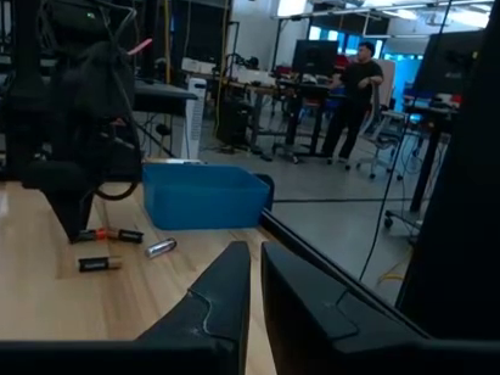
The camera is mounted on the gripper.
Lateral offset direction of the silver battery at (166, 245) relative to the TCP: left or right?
left
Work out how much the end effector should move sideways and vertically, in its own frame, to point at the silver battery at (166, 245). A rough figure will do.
left by 7 cm, then down by 19 cm
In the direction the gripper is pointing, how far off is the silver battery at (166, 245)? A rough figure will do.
36 cm
